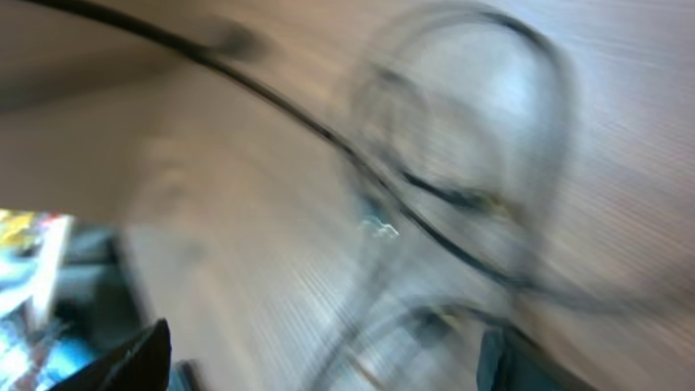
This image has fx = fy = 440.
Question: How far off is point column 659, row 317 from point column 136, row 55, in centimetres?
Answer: About 73.2 cm, straight-line.

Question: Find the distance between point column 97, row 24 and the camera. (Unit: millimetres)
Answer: 629 mm from the camera.

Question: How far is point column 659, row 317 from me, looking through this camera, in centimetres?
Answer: 19.3 cm or so.

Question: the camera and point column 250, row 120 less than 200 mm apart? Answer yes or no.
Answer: No.

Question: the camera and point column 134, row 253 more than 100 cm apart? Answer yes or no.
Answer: No.

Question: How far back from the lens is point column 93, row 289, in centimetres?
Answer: It's about 222.8 cm away.

